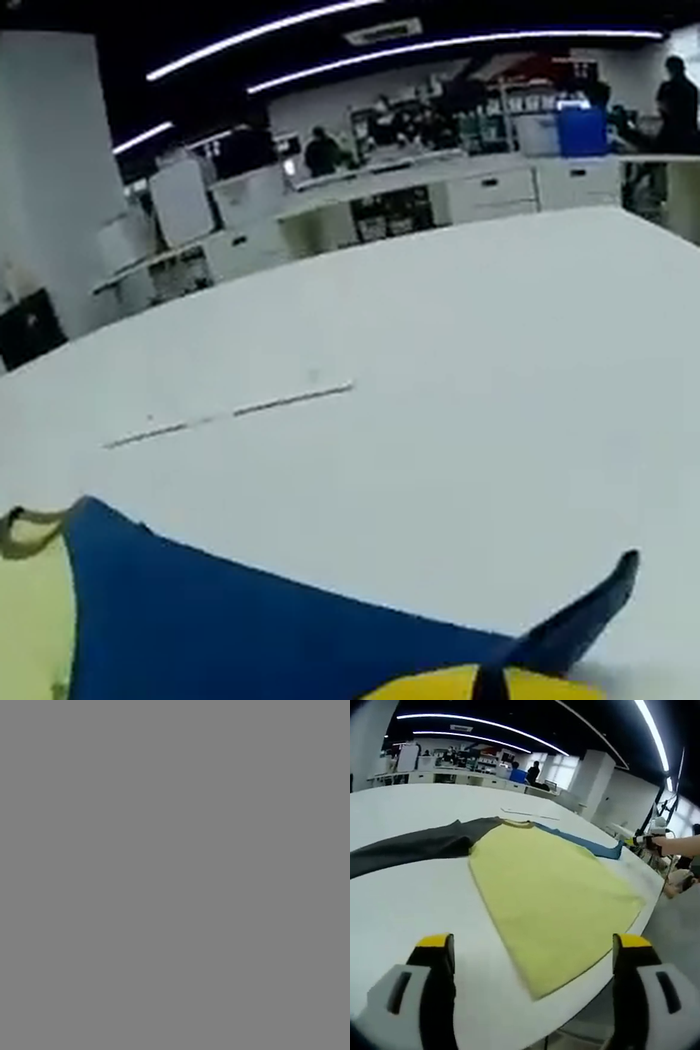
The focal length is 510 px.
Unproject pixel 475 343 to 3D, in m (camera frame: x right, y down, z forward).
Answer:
(0.113, -0.006, 0.449)

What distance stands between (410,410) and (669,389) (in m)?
0.190

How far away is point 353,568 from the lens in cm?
25.4

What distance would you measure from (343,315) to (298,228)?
2.058 m

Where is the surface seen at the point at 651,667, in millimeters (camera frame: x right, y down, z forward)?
(106, 116, 134)

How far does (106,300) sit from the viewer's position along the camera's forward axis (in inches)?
112.37

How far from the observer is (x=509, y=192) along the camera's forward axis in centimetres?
208.4

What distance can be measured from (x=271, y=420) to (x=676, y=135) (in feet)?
8.495

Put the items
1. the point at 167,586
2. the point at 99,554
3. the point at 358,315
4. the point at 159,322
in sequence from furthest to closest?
the point at 159,322, the point at 358,315, the point at 99,554, the point at 167,586

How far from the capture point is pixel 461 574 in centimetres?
22.6

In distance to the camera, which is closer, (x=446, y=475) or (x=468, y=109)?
(x=446, y=475)

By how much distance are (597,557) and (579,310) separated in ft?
1.008

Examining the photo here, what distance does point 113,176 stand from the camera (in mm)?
3188

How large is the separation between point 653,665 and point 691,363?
25.7 centimetres

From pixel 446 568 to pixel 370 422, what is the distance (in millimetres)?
161

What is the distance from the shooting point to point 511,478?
275 millimetres

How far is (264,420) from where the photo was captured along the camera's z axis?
1.438 ft

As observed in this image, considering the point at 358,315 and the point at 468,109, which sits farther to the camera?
the point at 468,109

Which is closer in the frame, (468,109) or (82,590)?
(82,590)

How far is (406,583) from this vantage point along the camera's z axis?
9.13 inches

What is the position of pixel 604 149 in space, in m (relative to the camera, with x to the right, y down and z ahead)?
(1.084, -0.963, 1.974)

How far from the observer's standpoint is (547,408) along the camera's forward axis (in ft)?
1.063

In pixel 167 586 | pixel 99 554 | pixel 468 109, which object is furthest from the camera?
pixel 468 109
